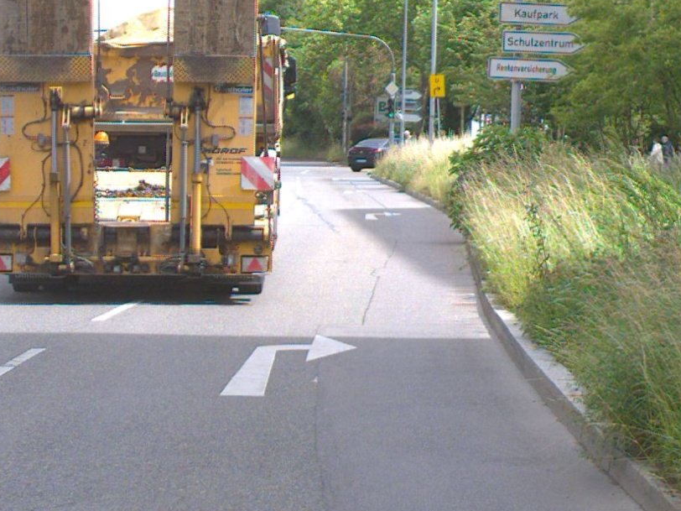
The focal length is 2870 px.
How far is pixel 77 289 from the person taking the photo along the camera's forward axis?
26204mm

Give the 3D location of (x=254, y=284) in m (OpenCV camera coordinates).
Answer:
(-0.77, 0.26, 25.83)

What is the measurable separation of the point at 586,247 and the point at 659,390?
936 centimetres

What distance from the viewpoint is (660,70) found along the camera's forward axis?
4114cm

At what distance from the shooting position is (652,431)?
40.3ft

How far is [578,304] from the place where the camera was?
18.9 meters

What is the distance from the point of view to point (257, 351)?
19.7m

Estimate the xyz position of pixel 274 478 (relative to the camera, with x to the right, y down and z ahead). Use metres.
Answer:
(-0.29, 0.98, 12.78)

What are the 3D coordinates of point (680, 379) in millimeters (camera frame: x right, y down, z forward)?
(1429, 516, 12167)

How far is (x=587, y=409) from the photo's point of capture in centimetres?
1478

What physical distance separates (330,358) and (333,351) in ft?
1.09

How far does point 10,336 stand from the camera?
21.0 metres

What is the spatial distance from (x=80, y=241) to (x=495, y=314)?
3555 millimetres

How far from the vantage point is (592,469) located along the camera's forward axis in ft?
43.4

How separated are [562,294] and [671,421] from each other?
23.0 feet

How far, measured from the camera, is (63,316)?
2317cm
